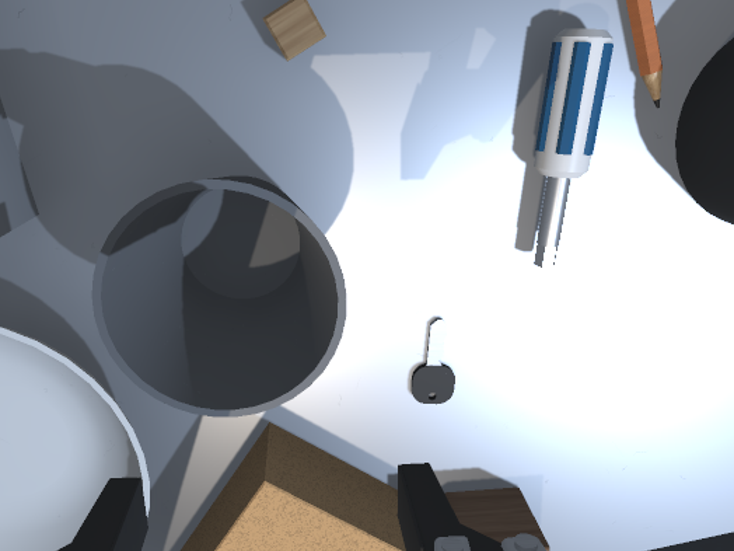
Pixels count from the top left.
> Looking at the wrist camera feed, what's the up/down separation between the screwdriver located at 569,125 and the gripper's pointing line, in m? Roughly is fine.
0.08 m up relative to the gripper axis.
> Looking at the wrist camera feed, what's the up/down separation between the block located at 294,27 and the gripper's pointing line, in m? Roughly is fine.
0.12 m up relative to the gripper axis.
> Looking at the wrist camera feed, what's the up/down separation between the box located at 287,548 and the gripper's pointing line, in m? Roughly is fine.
0.10 m down relative to the gripper axis.
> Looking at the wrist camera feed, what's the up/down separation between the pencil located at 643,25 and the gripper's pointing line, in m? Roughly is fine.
0.12 m up relative to the gripper axis.
